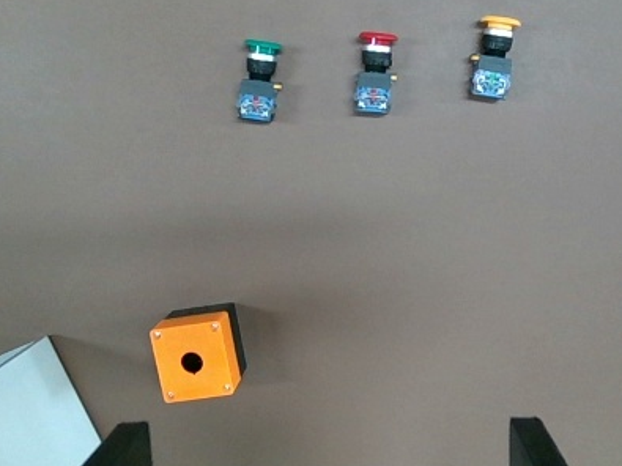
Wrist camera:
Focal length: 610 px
1. How far does pixel (531, 432) lie from the point of view of this shot? In cm, please. Roughly is fine.
About 14 cm
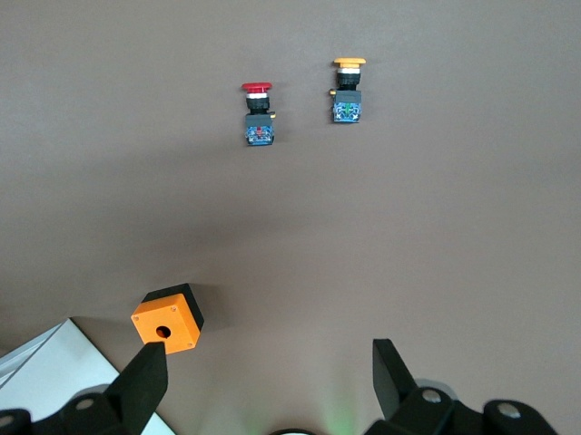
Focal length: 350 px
2. How far does pixel (38, 138) lie from the point of view of this shot? In cm, please. Roughly is fine.
About 48 cm
